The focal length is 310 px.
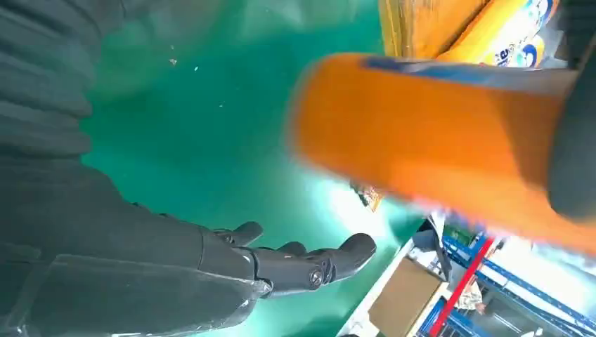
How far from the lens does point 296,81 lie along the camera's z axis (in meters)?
0.282

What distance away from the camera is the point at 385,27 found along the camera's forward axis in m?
0.329
